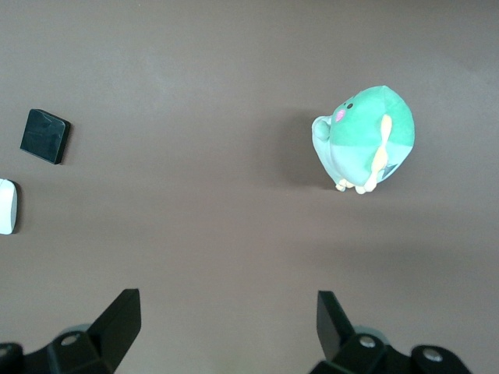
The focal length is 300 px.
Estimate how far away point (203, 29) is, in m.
0.519
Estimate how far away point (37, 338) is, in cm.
64.1
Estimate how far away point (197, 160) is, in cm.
55.6
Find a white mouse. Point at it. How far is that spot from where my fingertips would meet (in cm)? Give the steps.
Where the fingertips would meet: pixel (231, 298), depth ≈ 16.4 cm
White mouse: pixel (8, 188), depth ≈ 57.0 cm
Ahead = object depth - fingertip depth = 57.0 - 16.4 = 40.6 cm
Right of the fingertips ≈ -45.3 cm
Down from the fingertips ≈ -5.8 cm
Total distance = √(ahead² + right² + down²) = √(40.6² + (-45.3)² + (-5.8)²) = 61.1 cm
